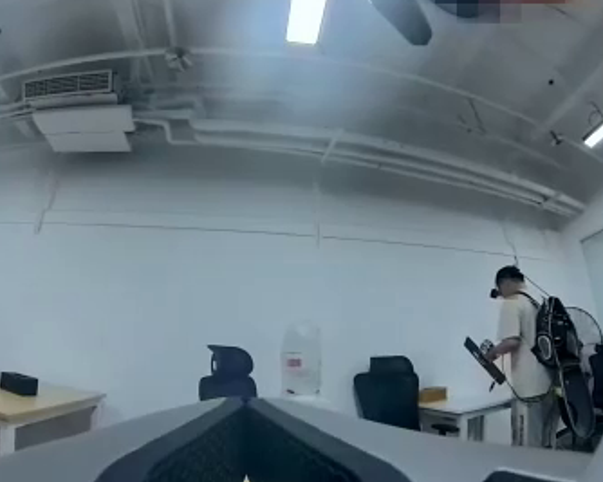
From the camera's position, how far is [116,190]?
7.127 ft

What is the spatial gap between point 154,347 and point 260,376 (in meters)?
0.827

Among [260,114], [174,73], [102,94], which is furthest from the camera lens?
[260,114]

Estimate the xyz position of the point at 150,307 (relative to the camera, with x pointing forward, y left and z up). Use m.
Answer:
(1.827, 1.147, -0.511)

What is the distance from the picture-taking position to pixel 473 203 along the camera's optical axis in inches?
124.24

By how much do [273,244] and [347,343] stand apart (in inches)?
39.91

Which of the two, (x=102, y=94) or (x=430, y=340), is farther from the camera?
(x=430, y=340)

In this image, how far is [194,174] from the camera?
7.945 ft

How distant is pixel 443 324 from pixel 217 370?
2.114 meters

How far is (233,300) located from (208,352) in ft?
1.459

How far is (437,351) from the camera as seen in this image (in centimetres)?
222.8

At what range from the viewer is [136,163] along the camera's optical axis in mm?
2340

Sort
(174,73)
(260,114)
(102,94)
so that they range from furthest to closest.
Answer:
(260,114)
(174,73)
(102,94)

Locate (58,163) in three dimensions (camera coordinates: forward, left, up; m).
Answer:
(2.130, 2.505, 0.890)

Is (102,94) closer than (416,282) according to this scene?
Yes

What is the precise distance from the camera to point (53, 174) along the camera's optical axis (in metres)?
2.060

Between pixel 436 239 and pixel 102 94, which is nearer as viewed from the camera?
pixel 102 94

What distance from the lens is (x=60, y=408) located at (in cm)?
89.7

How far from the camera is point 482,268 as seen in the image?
9.029ft

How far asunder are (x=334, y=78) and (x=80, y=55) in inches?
93.71

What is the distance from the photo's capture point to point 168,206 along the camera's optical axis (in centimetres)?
222.6

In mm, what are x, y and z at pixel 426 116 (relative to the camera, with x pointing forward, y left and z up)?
(2736, -1356, 1321)

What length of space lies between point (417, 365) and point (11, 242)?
3868 mm
